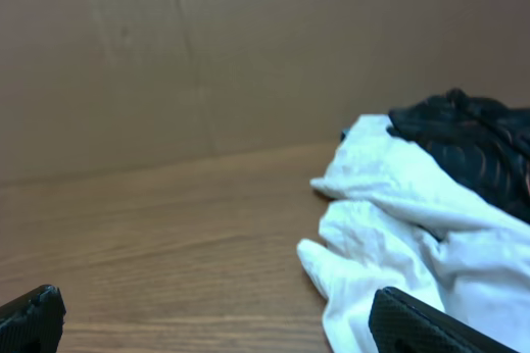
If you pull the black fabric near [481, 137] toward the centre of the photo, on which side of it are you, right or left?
left
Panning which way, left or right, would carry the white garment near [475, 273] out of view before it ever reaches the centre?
left
